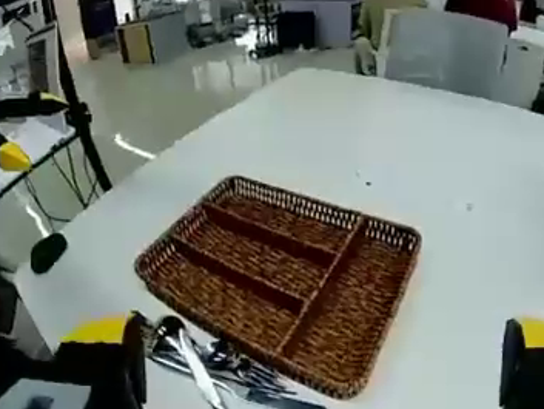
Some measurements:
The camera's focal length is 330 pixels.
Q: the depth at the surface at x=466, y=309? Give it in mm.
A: 375 mm
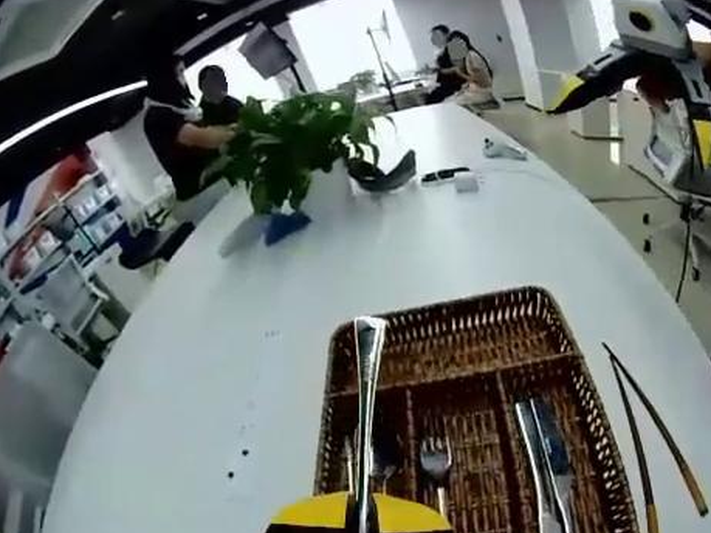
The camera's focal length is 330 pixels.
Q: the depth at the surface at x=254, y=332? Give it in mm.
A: 507 mm
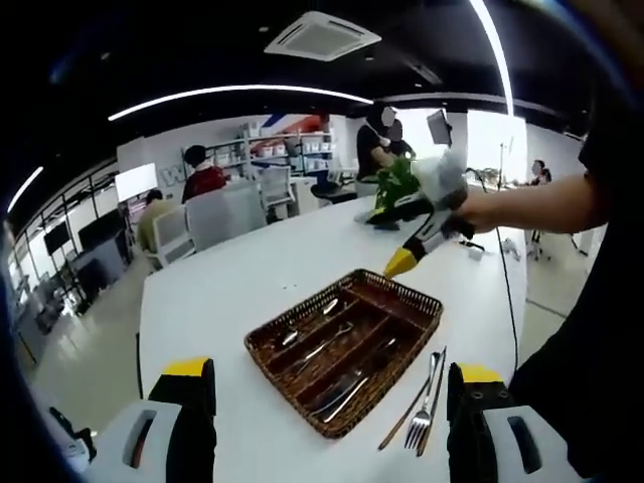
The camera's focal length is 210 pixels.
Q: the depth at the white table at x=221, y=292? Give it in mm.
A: 589 mm
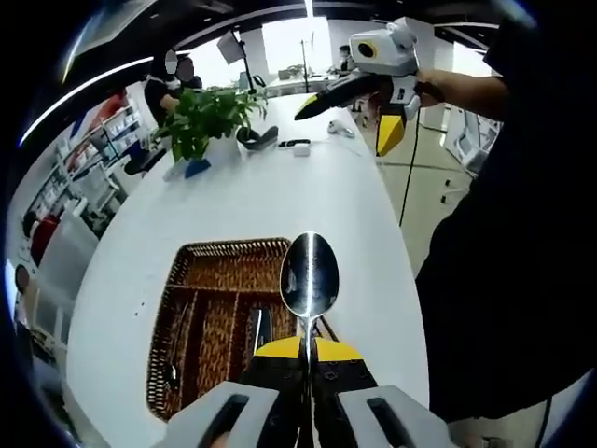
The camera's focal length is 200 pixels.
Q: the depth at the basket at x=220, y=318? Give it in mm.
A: 300 mm
